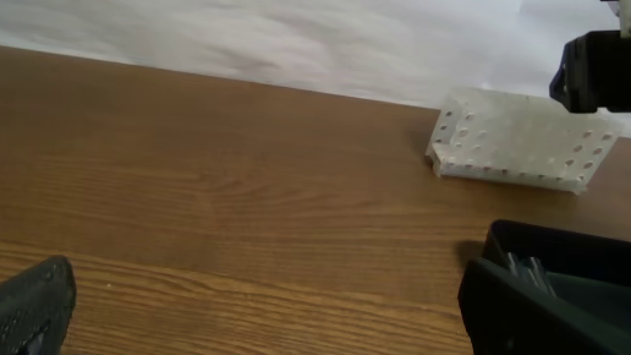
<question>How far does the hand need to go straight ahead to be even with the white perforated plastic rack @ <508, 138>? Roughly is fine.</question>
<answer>33 cm</answer>
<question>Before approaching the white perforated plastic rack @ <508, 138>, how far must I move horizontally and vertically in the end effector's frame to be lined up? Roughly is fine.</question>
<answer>26 cm to the right and 12 cm down</answer>
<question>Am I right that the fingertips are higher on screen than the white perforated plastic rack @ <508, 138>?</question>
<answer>no</answer>
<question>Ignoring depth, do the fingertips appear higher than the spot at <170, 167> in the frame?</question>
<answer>no</answer>
